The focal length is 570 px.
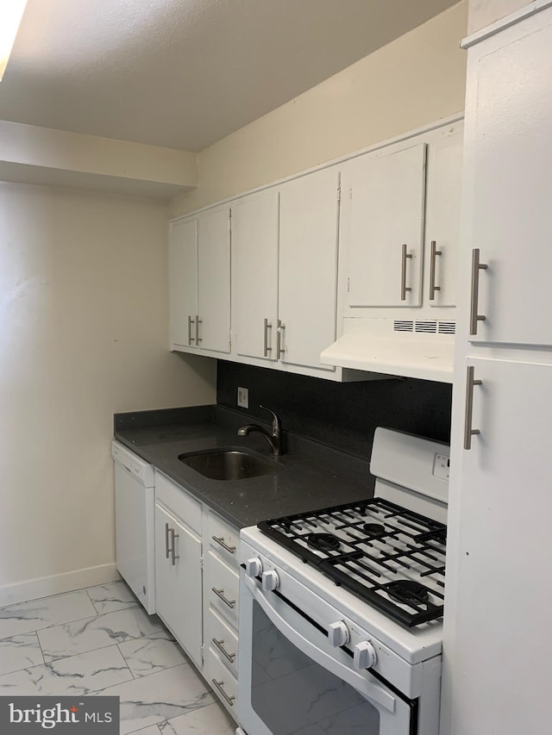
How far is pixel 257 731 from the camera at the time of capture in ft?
5.70

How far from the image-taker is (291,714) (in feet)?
5.13

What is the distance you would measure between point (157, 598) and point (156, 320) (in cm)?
150

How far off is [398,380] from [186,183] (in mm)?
1581

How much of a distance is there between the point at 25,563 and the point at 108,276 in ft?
5.29

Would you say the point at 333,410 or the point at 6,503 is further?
the point at 6,503

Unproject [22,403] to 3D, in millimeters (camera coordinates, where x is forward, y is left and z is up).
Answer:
(2961, 1326, -190)

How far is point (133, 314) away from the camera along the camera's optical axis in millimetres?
3201

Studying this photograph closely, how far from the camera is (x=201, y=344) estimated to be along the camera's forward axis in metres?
2.92

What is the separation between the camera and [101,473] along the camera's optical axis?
320 centimetres

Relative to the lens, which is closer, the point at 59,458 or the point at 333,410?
the point at 333,410

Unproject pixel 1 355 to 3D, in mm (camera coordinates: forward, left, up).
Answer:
(2889, 1404, 62)

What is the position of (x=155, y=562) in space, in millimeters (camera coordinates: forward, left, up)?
(2680, 570, -924)

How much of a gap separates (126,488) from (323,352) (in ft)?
5.52

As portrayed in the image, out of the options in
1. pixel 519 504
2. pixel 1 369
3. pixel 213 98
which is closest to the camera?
pixel 519 504

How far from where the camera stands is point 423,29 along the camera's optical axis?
1.63 meters

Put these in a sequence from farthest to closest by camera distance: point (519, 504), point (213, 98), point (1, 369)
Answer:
point (1, 369)
point (213, 98)
point (519, 504)

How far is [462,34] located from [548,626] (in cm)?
144

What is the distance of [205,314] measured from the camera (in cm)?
285

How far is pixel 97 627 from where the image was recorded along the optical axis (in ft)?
9.12

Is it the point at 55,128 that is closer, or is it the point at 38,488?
the point at 55,128

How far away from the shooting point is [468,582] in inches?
44.0

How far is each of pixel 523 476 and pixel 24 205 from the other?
9.01ft
